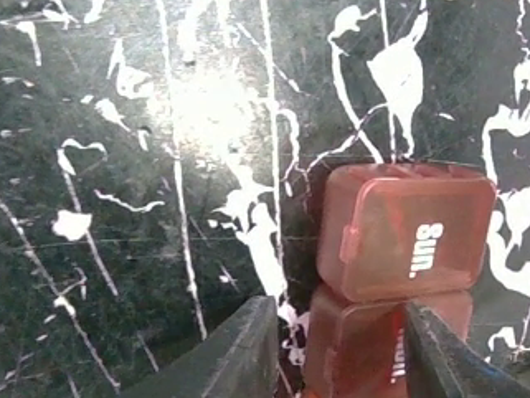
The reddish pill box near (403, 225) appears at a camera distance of 0.140 metres.
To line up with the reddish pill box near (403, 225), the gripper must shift right.
